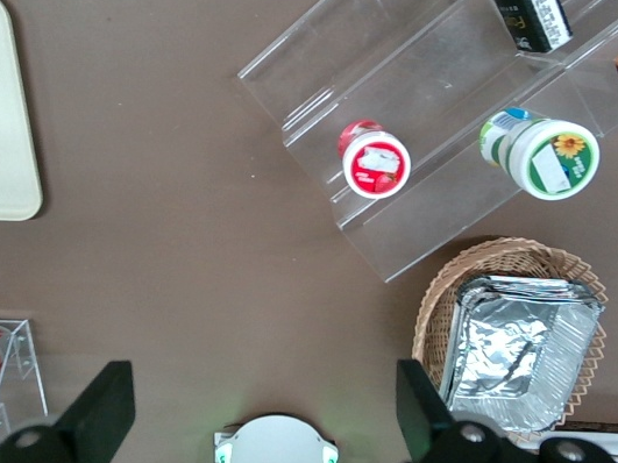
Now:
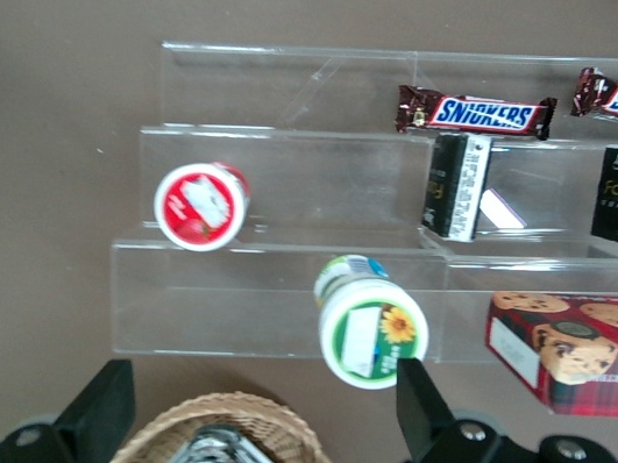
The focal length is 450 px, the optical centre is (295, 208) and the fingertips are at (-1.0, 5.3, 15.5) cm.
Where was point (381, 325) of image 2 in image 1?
[557, 152]
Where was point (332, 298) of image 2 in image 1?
[511, 160]
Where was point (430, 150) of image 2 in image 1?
out of view
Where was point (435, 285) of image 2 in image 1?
[564, 85]
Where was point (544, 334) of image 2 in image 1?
out of view
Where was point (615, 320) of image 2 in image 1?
out of view
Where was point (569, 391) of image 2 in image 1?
out of view
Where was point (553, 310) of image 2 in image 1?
out of view
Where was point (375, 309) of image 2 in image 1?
[547, 146]
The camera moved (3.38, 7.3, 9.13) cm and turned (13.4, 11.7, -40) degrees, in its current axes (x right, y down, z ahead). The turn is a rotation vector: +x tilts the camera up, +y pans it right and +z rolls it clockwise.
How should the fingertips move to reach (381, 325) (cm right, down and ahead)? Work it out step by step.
Match in image 1: (557, 152)
Lens distortion: small
With the camera's turn undone = (557, 152) rotated by (-13.4, -11.7, 40) degrees = (401, 393)
Disparity in y = 393 − 325 = 68 px
Pixels from centre = 393 − 208 = 185 px
Depth = (focal length × move down − pixels from centre × move ahead) ÷ disparity = (450 × 7.3 − 185 × 9.13) ÷ 68 = (3285 − 1689.05) ÷ 68 = 1595.95 ÷ 68 = 23.5 cm
Right of the camera = (x − centre x) × depth ÷ focal length = (381 − 295) × 23.5 ÷ 450 = 4.5 cm
Down from the camera = (y − centre y) × depth ÷ focal length = (325 − 208) × 23.5 ÷ 450 = 6.1 cm
Offset = (right, down, depth) − fingertips = (4.5, 6.1, 23.5) − (-1.0, 5.3, 15.5) = (5.5, 0.8, 8.0) cm
Is that point where the fingertips would close? no
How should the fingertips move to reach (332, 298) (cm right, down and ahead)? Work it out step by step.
Match in image 1: (511, 160)
Lens distortion: small
With the camera's turn undone = (511, 160) rotated by (-13.4, -11.7, 40) degrees = (365, 373)
Disparity in y = 373 − 298 = 75 px
Pixels from centre = 373 − 208 = 165 px
Depth = (focal length × move down − pixels from centre × move ahead) ÷ disparity = (450 × 7.3 − 165 × 9.13) ÷ 75 = (3285 − 1506.45) ÷ 75 = 1778.55 ÷ 75 = 23.7 cm
Right of the camera = (x − centre x) × depth ÷ focal length = (332 − 295) × 23.7 ÷ 450 = 1.9 cm
Down from the camera = (y − centre y) × depth ÷ focal length = (298 − 208) × 23.7 ÷ 450 = 4.7 cm
Offset = (right, down, depth) − fingertips = (1.9, 4.7, 23.7) − (-1.0, 5.3, 15.5) = (2.9, -0.6, 8.2) cm
Is that point where the fingertips would close? no
